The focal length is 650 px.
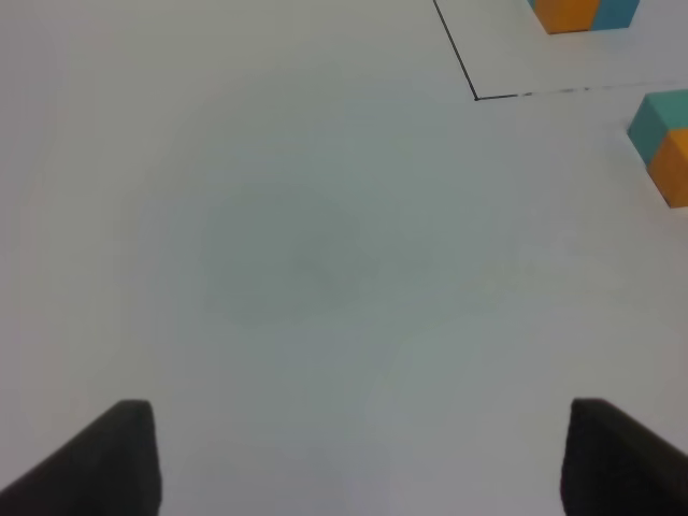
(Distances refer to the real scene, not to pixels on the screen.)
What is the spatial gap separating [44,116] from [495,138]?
1.161 feet

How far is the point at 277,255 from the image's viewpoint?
44.1cm

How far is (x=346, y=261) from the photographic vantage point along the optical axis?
438mm

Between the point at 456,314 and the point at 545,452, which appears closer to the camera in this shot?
the point at 545,452

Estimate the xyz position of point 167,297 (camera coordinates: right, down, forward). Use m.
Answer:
(-0.113, 0.027, 0.421)

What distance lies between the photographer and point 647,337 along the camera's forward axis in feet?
1.326

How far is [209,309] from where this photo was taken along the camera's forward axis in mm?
416

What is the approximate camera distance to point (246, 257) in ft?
1.443

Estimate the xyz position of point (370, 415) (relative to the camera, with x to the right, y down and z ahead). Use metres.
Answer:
(0.016, 0.092, 0.374)

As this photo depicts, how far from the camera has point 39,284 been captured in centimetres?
42.7

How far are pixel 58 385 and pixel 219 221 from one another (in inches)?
5.77

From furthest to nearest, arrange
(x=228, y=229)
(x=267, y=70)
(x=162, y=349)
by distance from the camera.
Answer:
(x=267, y=70)
(x=228, y=229)
(x=162, y=349)

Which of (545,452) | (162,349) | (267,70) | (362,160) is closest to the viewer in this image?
(545,452)

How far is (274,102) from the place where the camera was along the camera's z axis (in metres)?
0.531

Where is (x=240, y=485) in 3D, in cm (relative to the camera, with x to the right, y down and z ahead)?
(-5.4, 12.3, 35.0)

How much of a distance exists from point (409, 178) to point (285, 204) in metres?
0.093

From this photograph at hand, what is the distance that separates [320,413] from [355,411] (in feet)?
0.065

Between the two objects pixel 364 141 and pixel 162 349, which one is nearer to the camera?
pixel 162 349

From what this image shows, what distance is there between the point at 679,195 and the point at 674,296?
0.262ft

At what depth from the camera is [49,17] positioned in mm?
599

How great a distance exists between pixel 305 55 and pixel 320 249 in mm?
210

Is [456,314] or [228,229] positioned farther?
[228,229]

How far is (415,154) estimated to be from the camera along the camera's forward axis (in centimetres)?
49.7
